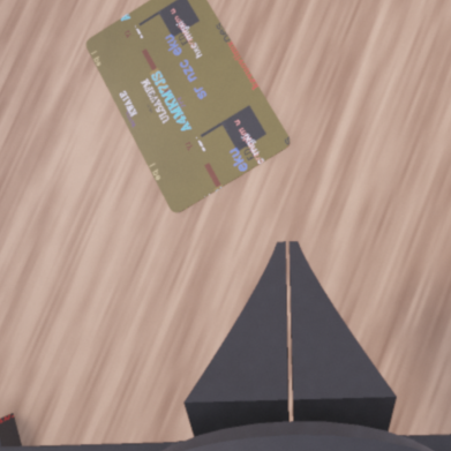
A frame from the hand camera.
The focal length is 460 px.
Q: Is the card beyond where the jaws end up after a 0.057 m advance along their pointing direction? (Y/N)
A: Y
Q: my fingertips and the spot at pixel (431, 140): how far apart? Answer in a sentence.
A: It measures 0.076 m.
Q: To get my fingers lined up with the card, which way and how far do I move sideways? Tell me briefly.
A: Something like 0.040 m to the left.
